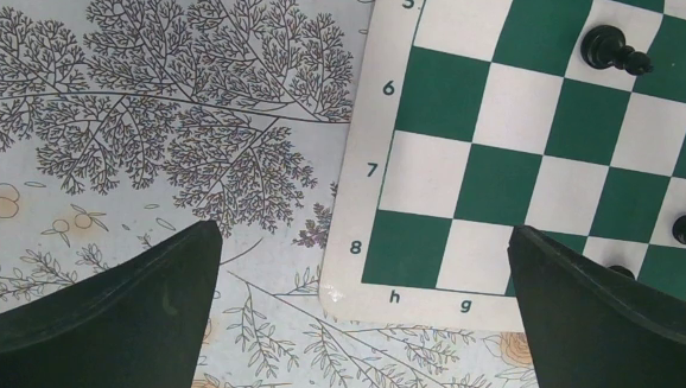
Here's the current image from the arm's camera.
Input: Which is further off, pixel (430,256) or pixel (620,318)?
Output: pixel (430,256)
Input: What's the distance to pixel (561,175) from the camera position? Round it.
Output: 24 cm
Input: Give me the range from the camera to pixel (378,322). Round it.
Output: 25 cm
Input: Estimate how far pixel (180,120) lies from pixel (430,256) in the physical scene. Round it.
Output: 13 cm
Input: Measure pixel (561,175) to pixel (379,198), straight line. Round it.
Output: 9 cm
